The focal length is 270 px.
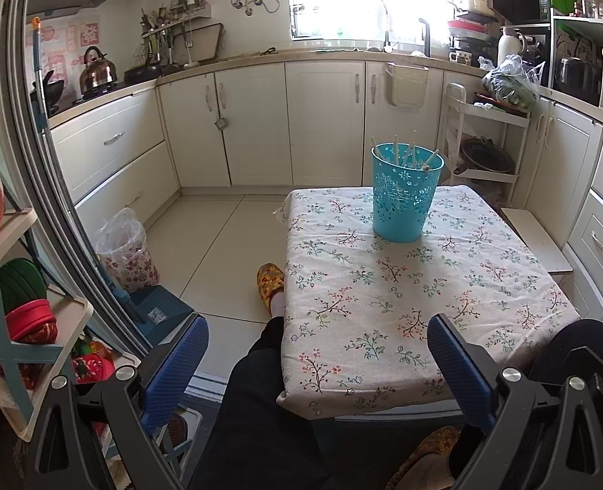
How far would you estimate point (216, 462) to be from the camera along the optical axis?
217 millimetres

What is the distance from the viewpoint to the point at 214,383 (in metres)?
0.708

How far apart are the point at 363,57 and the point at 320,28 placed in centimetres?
67.7

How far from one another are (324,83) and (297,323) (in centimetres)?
111.6

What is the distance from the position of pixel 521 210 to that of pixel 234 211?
1.393 metres

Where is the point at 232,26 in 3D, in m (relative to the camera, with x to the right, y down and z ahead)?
(-0.484, -1.432, 1.327)

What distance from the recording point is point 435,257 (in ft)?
1.478

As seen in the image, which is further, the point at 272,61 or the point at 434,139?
the point at 434,139

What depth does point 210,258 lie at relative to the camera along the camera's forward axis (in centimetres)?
115.2

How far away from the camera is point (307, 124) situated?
1.227m

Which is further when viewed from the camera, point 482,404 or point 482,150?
point 482,150

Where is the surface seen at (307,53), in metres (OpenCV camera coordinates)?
(0.014, -0.858, 1.005)

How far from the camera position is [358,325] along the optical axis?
35.3 cm

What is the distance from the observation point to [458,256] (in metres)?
0.447

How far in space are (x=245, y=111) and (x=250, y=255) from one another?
0.714 m

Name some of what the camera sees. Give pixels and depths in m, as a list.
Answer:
- bagged bin [125,249]: 0.836 m
- turquoise perforated holder [404,198]: 0.424 m
- floral-cloth table [407,306]: 0.371 m

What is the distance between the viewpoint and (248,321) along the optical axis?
2.914 feet

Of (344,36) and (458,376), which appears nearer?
(458,376)
